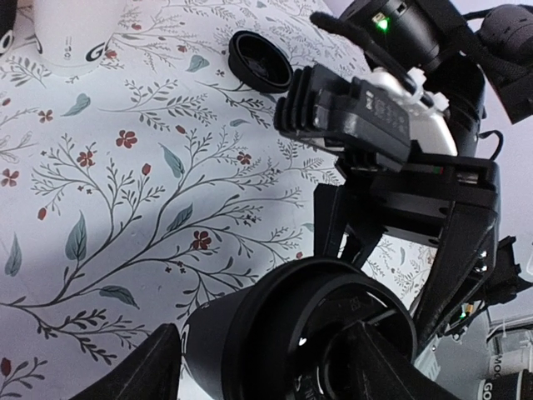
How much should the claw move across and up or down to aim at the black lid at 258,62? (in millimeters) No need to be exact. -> Left by 8 millimeters, up by 95 millimeters
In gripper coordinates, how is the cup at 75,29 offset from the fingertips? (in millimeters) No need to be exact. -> Left by 128 millimeters, up by 128 millimeters, forward by 111 millimeters
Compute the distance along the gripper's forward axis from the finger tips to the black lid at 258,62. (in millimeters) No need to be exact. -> 288 millimeters
